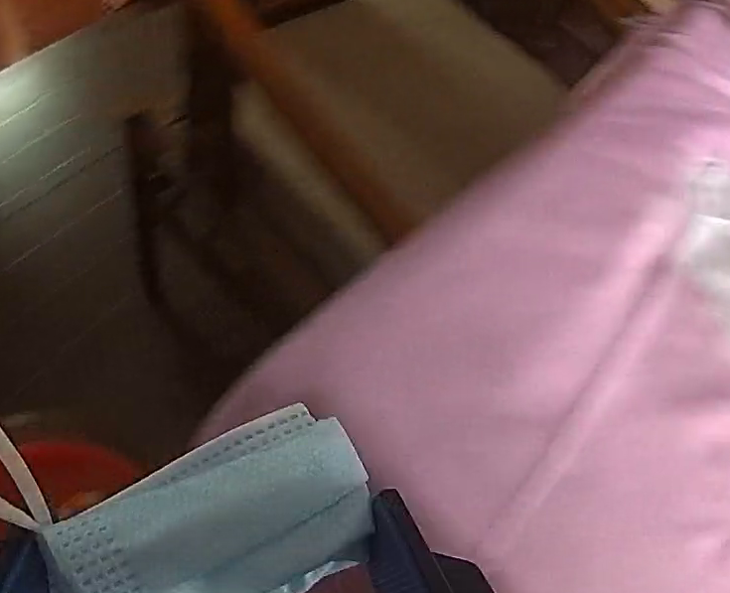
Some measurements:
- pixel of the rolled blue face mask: column 202, row 541
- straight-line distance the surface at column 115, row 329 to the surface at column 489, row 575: 94.0 cm
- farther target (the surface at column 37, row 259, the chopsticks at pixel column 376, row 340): can't see any chopsticks
